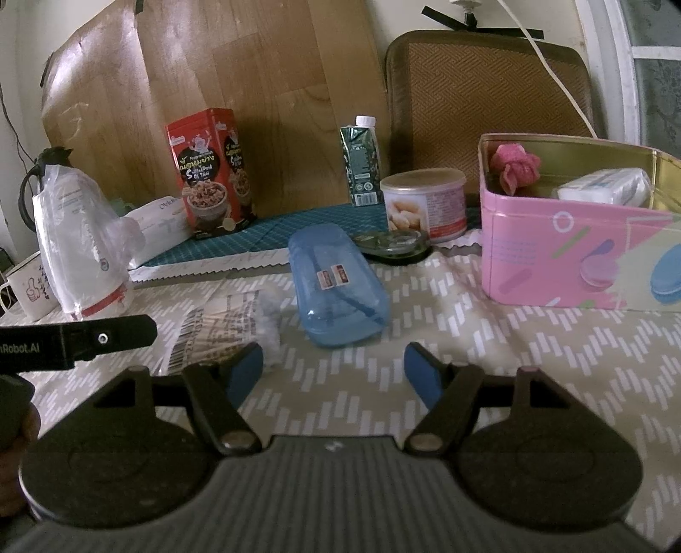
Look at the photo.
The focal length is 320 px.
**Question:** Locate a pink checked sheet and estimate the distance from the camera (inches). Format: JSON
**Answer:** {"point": null, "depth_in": null}

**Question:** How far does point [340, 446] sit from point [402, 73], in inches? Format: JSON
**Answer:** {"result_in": 19.2}

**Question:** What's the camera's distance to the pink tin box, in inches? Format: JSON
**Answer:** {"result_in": 5.7}

